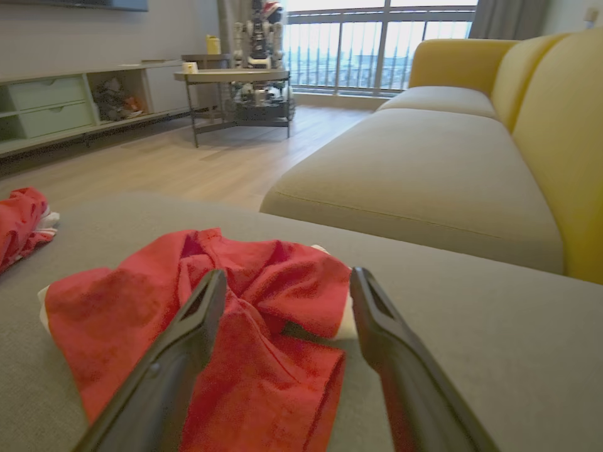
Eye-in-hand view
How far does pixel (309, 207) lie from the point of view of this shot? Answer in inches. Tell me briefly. Looking through the camera, pixel (309, 207) is about 24.3 in away.
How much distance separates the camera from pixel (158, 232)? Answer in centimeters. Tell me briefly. Seen from the camera, pixel (158, 232) lies at a depth of 39.2 cm.
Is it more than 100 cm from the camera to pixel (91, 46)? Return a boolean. true
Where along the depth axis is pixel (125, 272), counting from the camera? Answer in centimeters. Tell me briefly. The camera is separated from pixel (125, 272) by 19.7 cm.
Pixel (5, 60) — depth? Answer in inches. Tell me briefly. Looking through the camera, pixel (5, 60) is about 60.9 in away.
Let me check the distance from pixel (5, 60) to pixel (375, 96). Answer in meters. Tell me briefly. Going straight from pixel (5, 60) to pixel (375, 96) covers 2.894 m.
